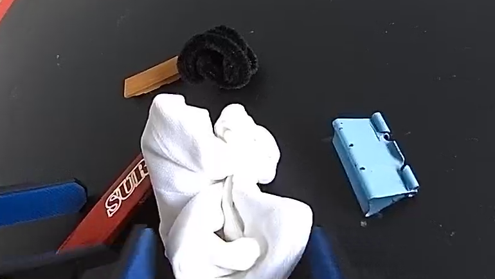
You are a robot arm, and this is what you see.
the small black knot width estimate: 3.3 centimetres
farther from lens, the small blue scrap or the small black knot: The small black knot
